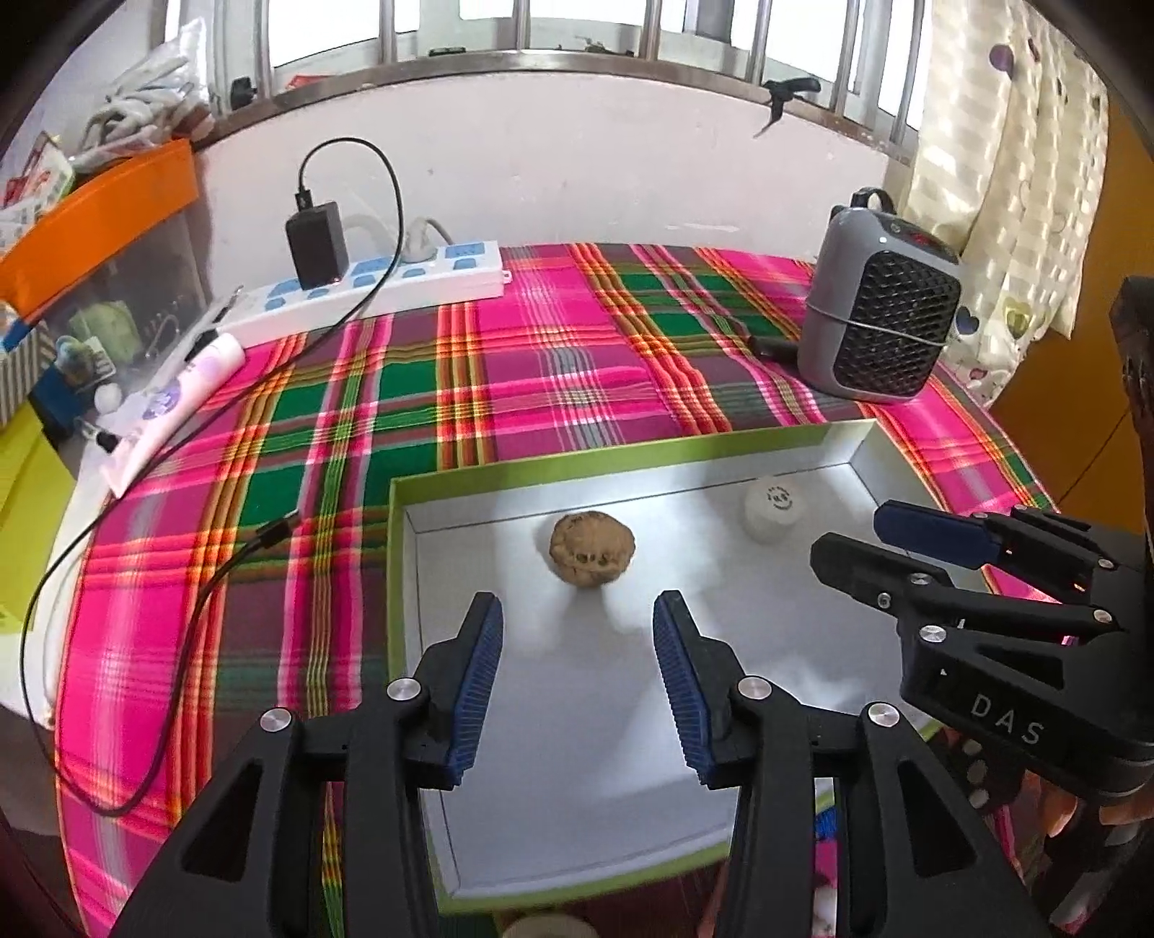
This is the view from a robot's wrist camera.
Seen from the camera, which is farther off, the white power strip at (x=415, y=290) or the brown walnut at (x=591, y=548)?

The white power strip.

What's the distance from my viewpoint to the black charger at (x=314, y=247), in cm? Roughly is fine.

Roughly 26 centimeters.

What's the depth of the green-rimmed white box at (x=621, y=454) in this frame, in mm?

Roughly 176 millimeters.

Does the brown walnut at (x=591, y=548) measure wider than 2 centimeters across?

Yes.

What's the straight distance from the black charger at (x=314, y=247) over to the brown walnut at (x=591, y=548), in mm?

Roughly 316 millimeters.

